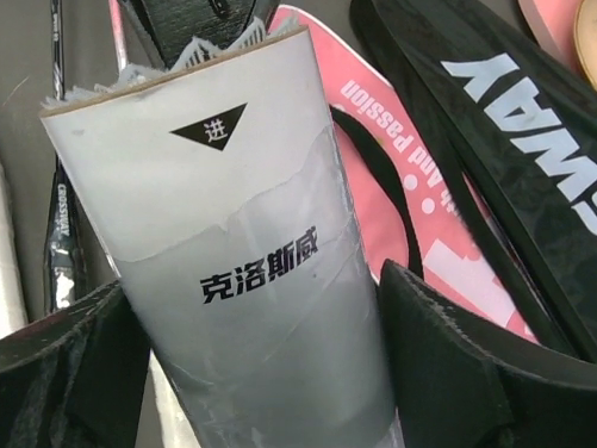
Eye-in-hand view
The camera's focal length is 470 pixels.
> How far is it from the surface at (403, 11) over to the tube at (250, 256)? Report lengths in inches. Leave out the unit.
13.9
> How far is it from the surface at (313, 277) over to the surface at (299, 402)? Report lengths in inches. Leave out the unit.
1.2
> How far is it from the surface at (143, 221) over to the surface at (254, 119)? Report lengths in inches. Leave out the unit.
1.2
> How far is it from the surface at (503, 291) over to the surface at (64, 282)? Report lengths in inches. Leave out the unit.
12.2
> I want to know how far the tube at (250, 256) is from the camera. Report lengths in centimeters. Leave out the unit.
9.5
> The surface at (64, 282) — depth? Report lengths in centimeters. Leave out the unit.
26.1
